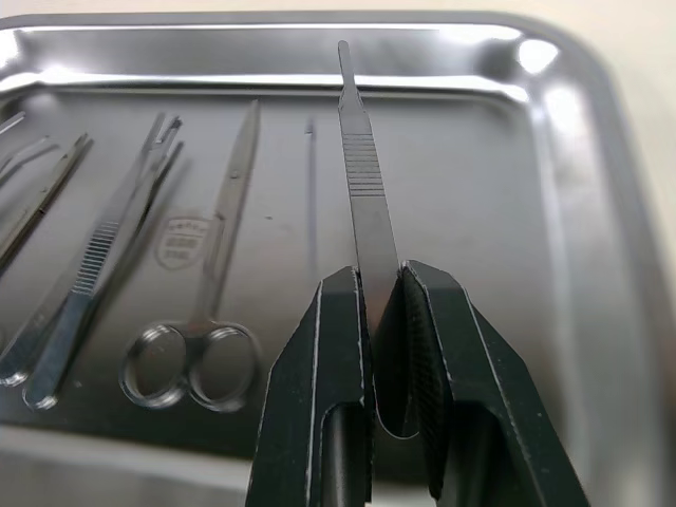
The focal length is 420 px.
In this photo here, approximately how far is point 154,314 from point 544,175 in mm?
153

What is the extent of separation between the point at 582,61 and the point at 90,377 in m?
0.215

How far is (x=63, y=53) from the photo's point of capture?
8.08 inches

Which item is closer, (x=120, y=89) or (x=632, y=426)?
(x=632, y=426)

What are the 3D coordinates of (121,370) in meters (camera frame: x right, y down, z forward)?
(-0.068, 0.038, 0.130)

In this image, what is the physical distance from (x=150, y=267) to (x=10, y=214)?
75 mm

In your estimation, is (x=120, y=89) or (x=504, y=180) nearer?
(x=504, y=180)

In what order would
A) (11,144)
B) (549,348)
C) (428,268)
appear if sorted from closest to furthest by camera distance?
(428,268)
(549,348)
(11,144)

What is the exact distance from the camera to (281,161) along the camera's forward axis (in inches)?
7.01

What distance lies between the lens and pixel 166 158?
0.608ft

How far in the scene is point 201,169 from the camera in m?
0.179

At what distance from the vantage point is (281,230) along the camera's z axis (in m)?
0.157

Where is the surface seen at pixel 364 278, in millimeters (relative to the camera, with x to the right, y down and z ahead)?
(6, 6, 93)

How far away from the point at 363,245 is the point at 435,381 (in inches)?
1.61

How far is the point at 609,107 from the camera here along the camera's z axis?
15.8 cm

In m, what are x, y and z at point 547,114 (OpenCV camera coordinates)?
(0.085, -0.056, 0.167)

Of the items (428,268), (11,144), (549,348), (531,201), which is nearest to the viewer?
(428,268)

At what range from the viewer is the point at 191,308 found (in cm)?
14.1

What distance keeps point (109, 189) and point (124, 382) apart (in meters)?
0.090

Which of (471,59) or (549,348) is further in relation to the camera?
(471,59)

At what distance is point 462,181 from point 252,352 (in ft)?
0.339

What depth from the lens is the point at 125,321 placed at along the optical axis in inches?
5.50

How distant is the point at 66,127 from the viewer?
204 millimetres
